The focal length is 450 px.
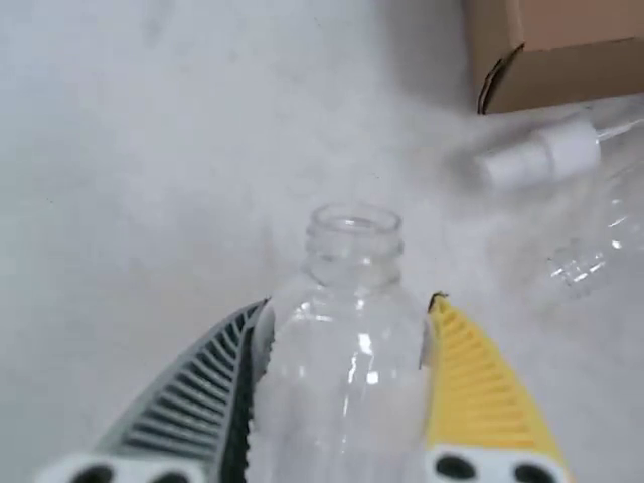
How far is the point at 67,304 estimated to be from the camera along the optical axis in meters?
0.213

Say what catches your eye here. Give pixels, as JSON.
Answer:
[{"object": "clear capless bottle", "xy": [352, 253]}]

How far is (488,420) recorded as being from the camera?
8.7 cm

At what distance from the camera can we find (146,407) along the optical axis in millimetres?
88

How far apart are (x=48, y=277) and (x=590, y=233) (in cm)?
23.9

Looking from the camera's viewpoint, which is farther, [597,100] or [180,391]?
[597,100]

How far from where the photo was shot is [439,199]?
18.9 cm

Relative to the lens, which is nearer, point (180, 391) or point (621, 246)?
point (180, 391)

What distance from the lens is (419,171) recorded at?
0.192 meters

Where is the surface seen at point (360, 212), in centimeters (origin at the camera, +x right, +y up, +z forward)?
(1.6, 1.3, 19.4)

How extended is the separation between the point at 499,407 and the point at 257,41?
186mm

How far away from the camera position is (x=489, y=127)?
18.9 cm

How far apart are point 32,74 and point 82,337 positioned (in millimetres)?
136

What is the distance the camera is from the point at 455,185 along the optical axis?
189 mm

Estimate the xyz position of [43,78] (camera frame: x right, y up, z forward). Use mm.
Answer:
(-141, 83, 229)

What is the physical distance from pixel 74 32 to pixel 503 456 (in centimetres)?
26.0

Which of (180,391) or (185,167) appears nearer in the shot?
(180,391)

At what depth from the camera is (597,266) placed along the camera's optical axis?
0.178 meters
